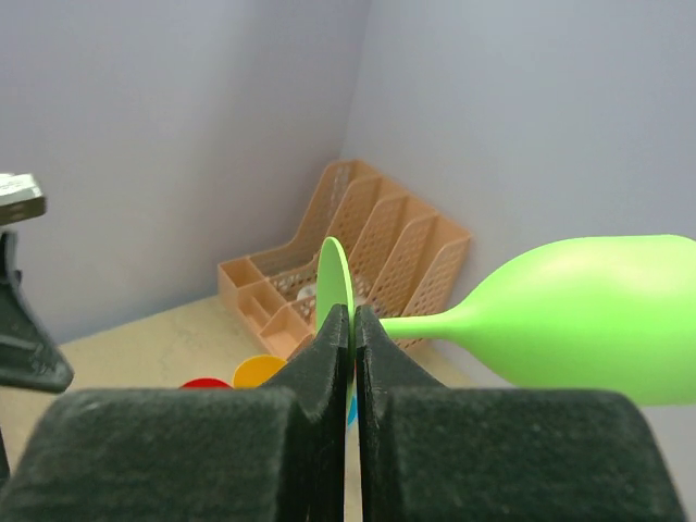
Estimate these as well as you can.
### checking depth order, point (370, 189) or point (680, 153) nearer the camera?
point (680, 153)

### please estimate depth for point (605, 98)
about 55.5 cm

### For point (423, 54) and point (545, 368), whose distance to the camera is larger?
point (423, 54)

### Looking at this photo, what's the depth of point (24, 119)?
about 55.8 cm

